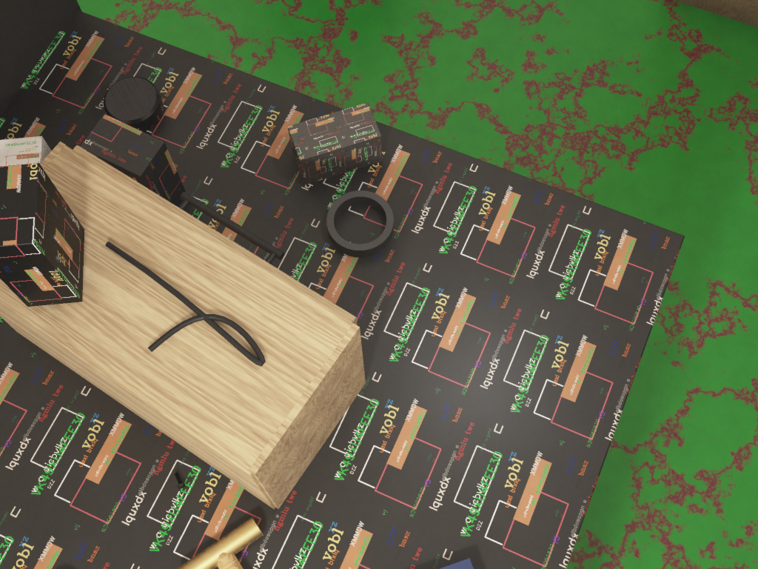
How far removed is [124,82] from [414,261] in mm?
523

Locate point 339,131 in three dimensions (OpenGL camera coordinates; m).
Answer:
(-0.057, 0.219, -1.369)

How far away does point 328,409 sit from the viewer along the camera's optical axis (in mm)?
1182

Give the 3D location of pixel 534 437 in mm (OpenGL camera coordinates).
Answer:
(206, -203, -1267)

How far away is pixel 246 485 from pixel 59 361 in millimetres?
337

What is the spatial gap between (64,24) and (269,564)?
919 mm

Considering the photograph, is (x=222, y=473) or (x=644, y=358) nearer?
(x=222, y=473)

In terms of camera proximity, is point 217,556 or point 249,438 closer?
point 249,438

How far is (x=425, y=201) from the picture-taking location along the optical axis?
1406 mm

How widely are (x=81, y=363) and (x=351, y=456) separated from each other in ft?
1.200

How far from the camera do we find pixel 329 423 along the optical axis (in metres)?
1.229

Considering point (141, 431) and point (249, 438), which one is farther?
point (141, 431)

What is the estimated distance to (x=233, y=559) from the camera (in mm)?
1192

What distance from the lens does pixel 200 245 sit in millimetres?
1142

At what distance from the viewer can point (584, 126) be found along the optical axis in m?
2.273

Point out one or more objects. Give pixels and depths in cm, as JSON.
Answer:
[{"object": "box", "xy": [336, 143], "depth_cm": 136.1}]

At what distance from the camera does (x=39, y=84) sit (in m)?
1.499

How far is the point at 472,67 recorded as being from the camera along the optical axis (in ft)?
7.689
